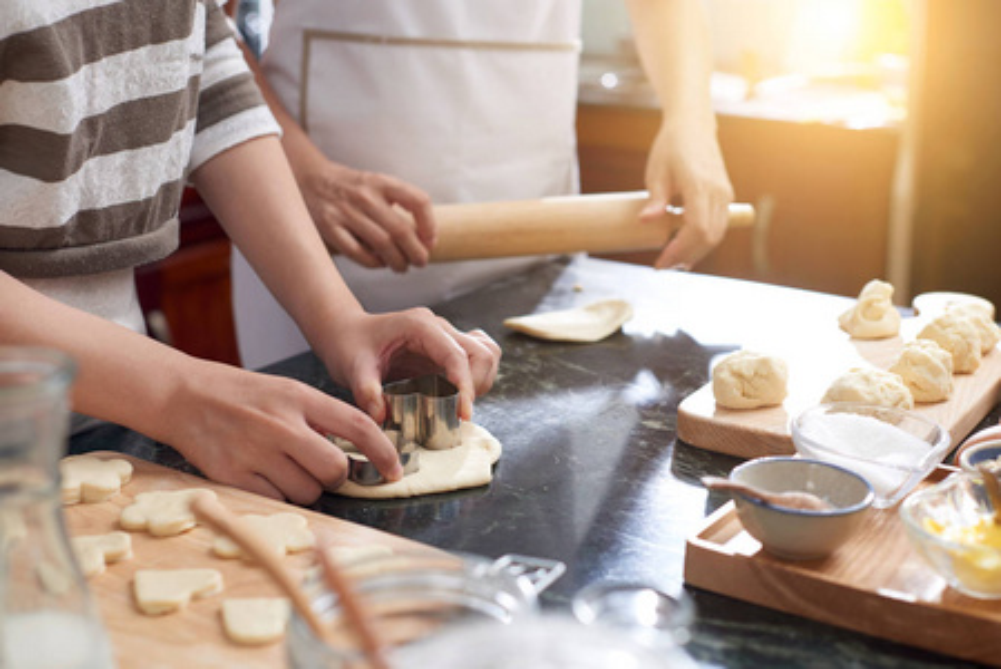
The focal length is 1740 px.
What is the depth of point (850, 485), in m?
1.094
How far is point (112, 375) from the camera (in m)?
1.151
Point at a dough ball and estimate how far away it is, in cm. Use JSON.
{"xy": [870, 389], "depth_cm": 128.1}
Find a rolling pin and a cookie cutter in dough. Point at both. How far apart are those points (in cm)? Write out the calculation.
Rolling pin: at (558, 226), depth ~ 162.9 cm
Cookie cutter in dough: at (424, 411), depth ~ 124.4 cm
Offset in the image plane ~ 19.1 cm
Depth offset = 162.9 - 124.4 = 38.5 cm
Straight-line distance = sqrt(offset in the image plane**2 + depth offset**2) = sqrt(19.1**2 + 38.5**2) = 43.0 cm
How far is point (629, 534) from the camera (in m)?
1.129
